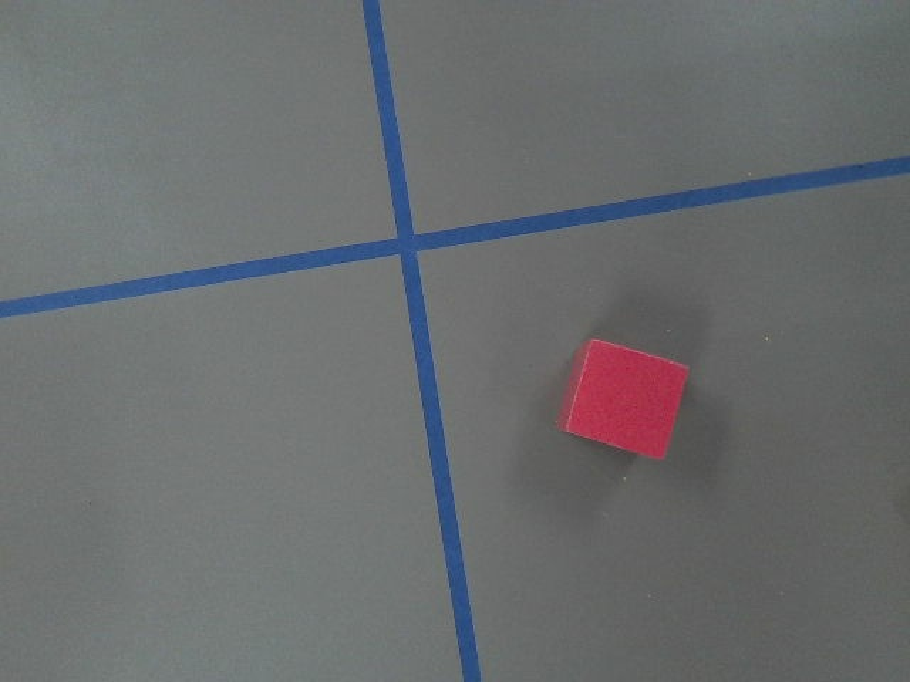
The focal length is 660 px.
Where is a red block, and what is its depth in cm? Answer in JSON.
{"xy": [623, 394], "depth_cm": 33.3}
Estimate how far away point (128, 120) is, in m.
0.406
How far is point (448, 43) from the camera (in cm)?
40.0
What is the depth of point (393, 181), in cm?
39.6
